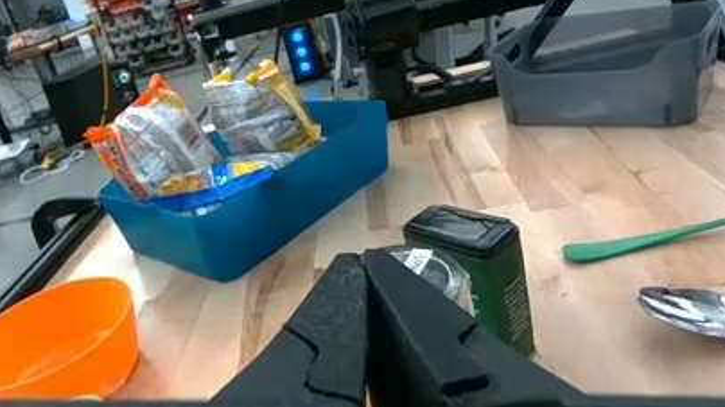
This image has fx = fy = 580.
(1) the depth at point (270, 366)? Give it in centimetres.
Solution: Approximately 6.4 cm.
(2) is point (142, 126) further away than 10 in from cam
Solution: Yes.
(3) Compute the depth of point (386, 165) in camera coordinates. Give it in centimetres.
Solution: Approximately 61.2 cm.
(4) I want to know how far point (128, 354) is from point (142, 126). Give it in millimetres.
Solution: Approximately 243 mm.
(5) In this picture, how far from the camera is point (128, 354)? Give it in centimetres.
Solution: Approximately 38.4 cm.
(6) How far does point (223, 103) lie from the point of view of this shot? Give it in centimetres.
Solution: Approximately 59.0 cm.
